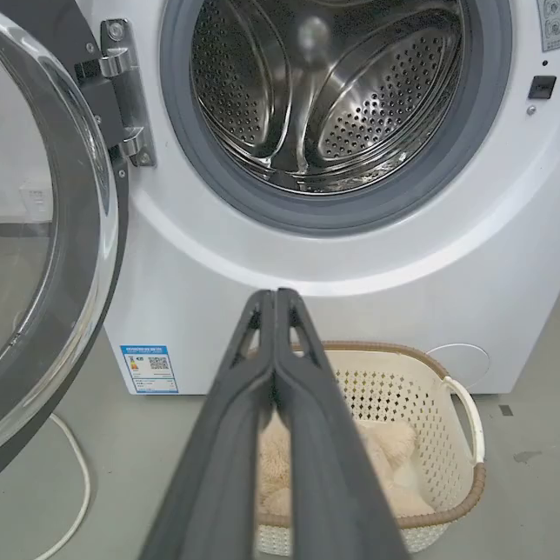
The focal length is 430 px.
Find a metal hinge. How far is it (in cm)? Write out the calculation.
Pixel: (110, 80)
Edges: (101, 36), (124, 156)
Apparent span = sqrt((124 - 101)**2 + (156 - 36)**2) = 122 px
Actual span ~ 11.2 cm
Distance from the camera = focal length * actual span / apparent span = 430 * 11.2 / 122 = 39.5 cm
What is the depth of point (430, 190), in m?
0.480
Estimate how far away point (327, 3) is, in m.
0.645
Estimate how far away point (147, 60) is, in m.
0.405
